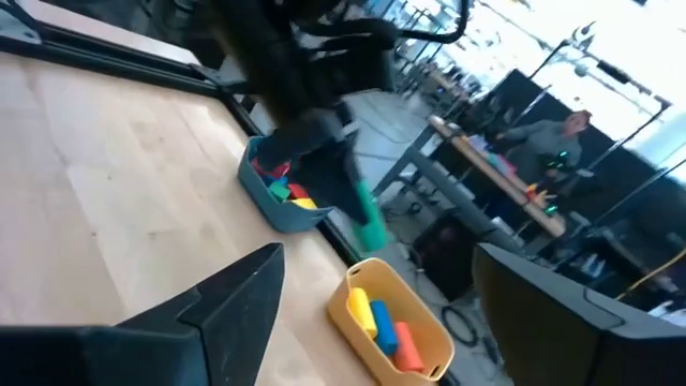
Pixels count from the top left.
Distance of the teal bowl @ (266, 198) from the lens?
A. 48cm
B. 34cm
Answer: A
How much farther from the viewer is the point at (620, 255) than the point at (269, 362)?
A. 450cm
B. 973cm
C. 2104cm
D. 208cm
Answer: D
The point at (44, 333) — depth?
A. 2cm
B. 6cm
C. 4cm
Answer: C
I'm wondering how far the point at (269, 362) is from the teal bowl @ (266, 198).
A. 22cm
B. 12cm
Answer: A
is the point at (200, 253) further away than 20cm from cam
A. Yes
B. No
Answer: A
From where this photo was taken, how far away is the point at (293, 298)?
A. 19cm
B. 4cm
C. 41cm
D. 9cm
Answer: C
